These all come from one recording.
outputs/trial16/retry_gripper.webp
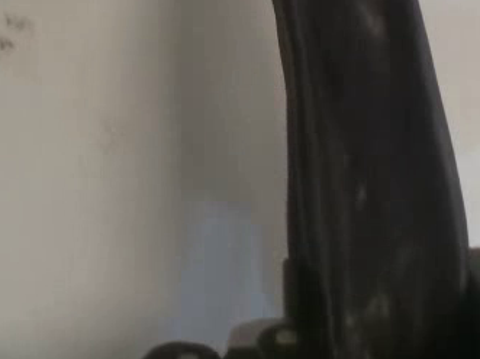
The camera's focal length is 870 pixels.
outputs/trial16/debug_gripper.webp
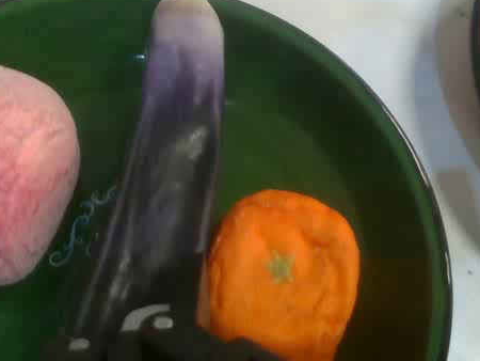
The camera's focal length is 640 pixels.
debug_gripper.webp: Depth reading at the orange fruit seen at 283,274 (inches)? ~7.9 in
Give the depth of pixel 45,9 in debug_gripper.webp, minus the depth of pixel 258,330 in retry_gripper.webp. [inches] 4.1 in
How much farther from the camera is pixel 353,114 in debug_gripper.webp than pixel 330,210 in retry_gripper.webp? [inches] 3.6 in
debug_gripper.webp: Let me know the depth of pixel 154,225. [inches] ~7.9 in
